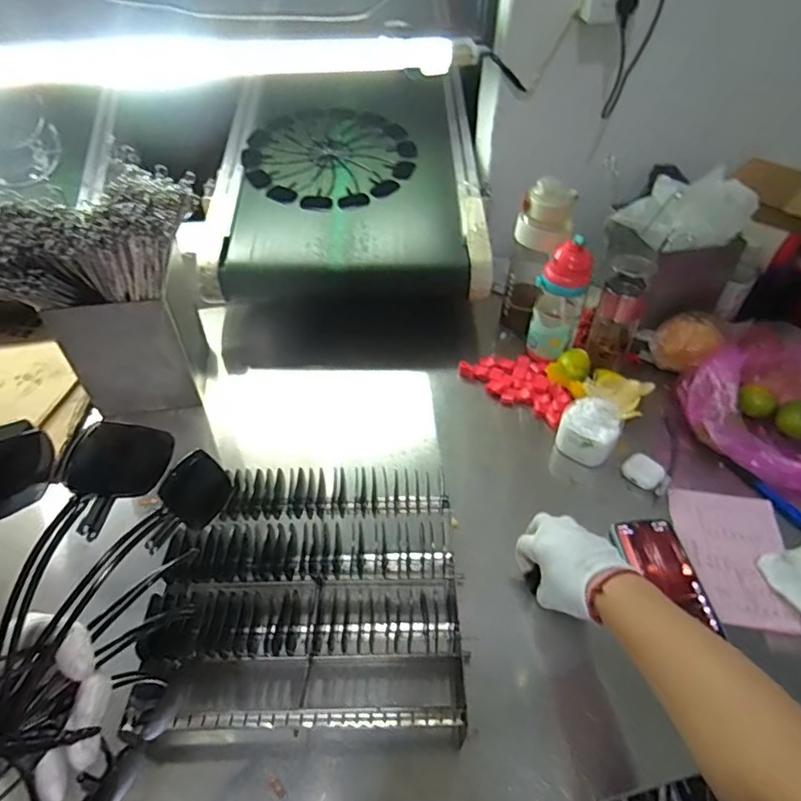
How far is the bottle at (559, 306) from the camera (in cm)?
84.6
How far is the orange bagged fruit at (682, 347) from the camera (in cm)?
85.8
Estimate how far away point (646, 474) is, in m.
0.714
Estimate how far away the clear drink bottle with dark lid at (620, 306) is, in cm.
82.8
